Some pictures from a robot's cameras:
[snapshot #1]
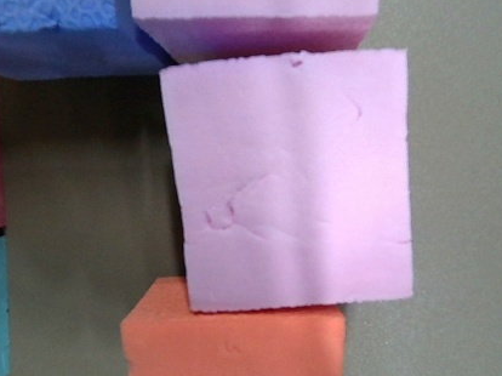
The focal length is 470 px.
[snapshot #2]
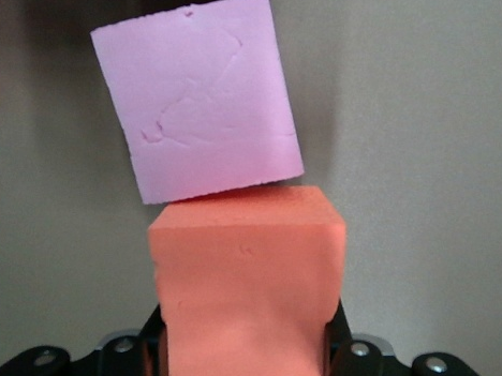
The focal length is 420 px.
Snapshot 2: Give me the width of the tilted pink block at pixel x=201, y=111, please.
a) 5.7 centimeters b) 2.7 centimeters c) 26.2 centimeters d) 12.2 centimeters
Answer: a
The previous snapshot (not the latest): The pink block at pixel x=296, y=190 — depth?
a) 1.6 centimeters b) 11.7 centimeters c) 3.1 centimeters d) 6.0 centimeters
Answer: b
